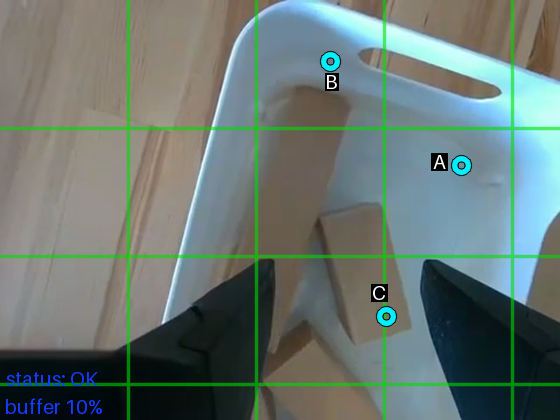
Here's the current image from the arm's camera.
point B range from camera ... 15 centimeters
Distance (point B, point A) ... 10 centimeters
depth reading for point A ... 20 centimeters
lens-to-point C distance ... 18 centimeters
